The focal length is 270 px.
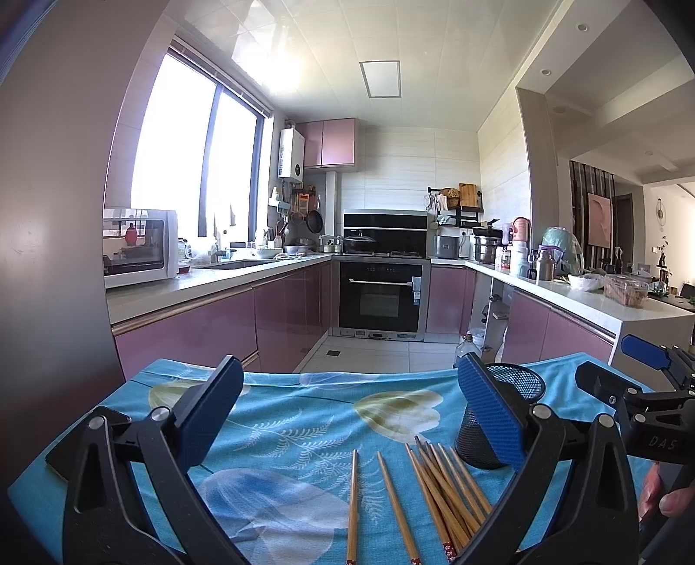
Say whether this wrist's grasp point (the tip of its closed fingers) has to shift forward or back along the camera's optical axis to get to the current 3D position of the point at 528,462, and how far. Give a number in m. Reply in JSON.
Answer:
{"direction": "back", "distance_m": 0.087}

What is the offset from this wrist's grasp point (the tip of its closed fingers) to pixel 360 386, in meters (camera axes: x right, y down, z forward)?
(0.017, 0.131, 0.266)

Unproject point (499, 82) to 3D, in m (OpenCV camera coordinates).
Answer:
(1.203, -1.595, 1.452)

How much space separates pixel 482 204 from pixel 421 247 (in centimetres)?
90.2

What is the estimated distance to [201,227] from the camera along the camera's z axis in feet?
5.482

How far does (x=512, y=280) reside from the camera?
1.220m

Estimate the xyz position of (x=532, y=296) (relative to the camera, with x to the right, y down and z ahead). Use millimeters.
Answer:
(825, 72, 1006)

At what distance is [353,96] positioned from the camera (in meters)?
2.101

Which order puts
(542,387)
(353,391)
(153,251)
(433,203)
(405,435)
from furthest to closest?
(433,203) → (153,251) → (353,391) → (405,435) → (542,387)

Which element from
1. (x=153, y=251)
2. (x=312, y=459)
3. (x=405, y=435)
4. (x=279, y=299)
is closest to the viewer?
(x=312, y=459)

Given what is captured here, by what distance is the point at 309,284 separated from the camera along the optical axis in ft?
6.520

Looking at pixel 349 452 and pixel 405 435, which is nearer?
pixel 349 452

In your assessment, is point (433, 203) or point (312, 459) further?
point (433, 203)

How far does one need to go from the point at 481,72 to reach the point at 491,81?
152mm

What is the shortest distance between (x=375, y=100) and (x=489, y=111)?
1.147m

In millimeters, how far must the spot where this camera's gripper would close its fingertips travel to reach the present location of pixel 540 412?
92

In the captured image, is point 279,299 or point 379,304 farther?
point 379,304

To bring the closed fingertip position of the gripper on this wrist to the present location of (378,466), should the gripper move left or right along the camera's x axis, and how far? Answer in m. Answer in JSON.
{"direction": "right", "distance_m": 0.030}

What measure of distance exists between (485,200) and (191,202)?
110.05 inches

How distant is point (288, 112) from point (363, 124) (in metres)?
0.893

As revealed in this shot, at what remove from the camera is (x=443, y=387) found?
0.393 meters

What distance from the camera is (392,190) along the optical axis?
9.538 ft

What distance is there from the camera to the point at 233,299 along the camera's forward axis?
1001 millimetres

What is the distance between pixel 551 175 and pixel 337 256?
2018mm

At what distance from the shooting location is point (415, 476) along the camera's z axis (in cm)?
21.7

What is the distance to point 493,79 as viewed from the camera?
1.435 meters

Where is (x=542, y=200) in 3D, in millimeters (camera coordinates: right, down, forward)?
(1370, -572, 1475)
